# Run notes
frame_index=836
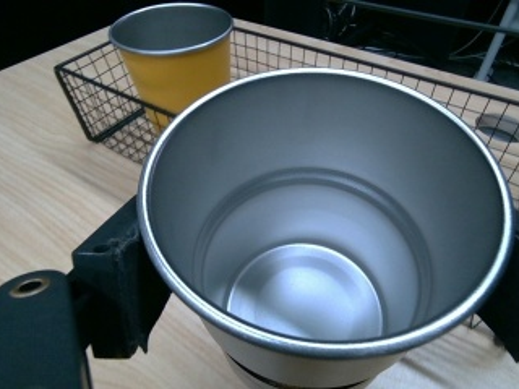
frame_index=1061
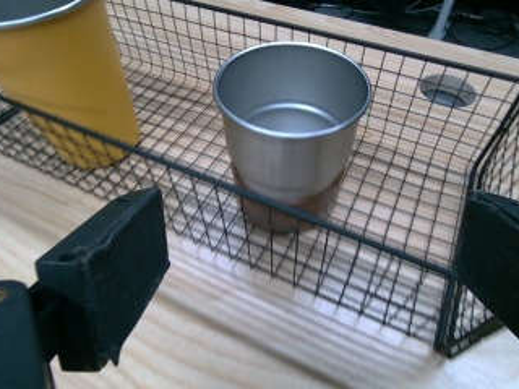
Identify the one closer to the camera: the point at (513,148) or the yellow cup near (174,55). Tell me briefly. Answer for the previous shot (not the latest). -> Looks like the yellow cup near (174,55).
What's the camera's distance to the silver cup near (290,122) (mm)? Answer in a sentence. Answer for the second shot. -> The depth is 232 mm.
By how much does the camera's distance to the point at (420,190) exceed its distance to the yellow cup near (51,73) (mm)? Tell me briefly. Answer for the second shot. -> Around 40 mm deeper.
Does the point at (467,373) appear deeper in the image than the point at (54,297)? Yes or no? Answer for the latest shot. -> yes
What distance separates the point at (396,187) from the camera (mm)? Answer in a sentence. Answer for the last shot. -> I'd estimate 239 mm.
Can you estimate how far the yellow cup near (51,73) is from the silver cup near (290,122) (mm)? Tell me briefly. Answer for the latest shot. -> Best guess: 139 mm.
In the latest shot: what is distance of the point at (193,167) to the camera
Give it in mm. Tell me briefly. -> Looks like 260 mm.
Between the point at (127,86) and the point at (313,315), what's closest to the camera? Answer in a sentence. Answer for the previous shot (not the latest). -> It's the point at (313,315).
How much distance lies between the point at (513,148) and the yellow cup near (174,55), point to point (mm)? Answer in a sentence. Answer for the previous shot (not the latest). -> I'd say 307 mm.
